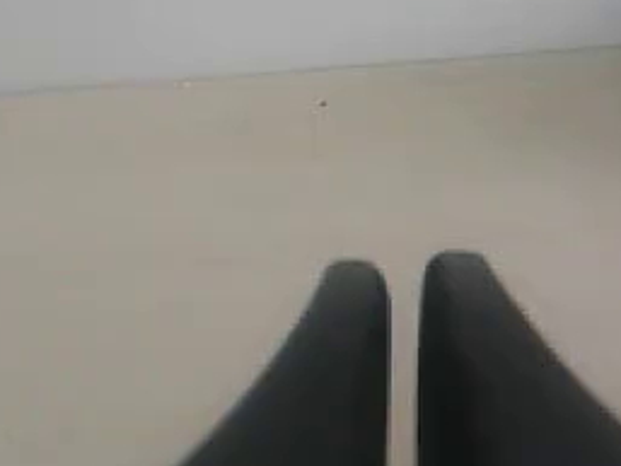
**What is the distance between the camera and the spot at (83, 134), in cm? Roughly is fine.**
57 cm.

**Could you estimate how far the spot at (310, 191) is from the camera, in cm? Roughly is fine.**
50 cm.

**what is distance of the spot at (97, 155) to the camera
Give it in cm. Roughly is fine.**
55 cm.

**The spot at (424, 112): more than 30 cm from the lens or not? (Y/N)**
Y.

